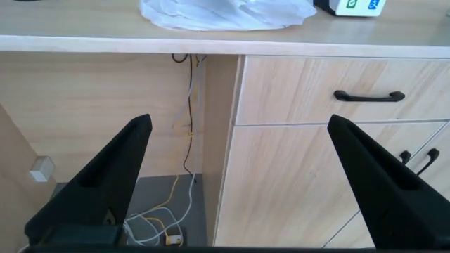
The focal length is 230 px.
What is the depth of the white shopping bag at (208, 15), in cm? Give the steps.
Actual size ≈ 23.0 cm
Edges: (141, 15), (313, 15)
Size in the image = 313 - 141 = 172 px
Distance from the camera = focal length × actual size / size in the image = 230 × 23.0 / 172 = 30.8 cm
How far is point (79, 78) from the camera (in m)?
0.836
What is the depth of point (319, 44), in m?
0.309
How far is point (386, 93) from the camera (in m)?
0.388
